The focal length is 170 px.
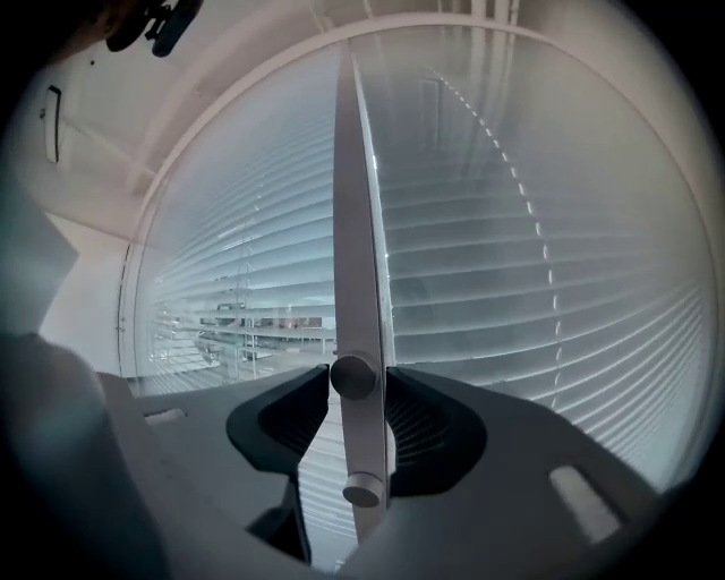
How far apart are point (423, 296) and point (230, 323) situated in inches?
10.50

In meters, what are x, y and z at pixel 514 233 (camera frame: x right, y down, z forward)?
(0.143, -0.048, 0.124)

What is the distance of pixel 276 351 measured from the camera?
189 millimetres

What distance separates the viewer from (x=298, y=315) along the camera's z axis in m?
0.18

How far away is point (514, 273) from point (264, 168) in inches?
15.79

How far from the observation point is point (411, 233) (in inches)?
5.92

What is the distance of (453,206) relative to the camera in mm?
145

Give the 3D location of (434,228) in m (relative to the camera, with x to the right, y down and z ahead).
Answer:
(0.068, -0.053, 0.147)

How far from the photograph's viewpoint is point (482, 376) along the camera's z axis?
116 millimetres

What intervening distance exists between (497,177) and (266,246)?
0.969 ft

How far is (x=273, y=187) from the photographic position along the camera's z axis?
238 millimetres

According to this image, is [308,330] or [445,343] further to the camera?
[308,330]

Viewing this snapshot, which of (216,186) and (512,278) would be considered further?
(216,186)

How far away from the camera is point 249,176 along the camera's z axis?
267mm

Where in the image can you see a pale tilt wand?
(349, 225)

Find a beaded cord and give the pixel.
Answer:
(532, 215)

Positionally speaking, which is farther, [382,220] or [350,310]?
[382,220]

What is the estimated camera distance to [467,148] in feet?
0.49

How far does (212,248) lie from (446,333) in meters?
0.39
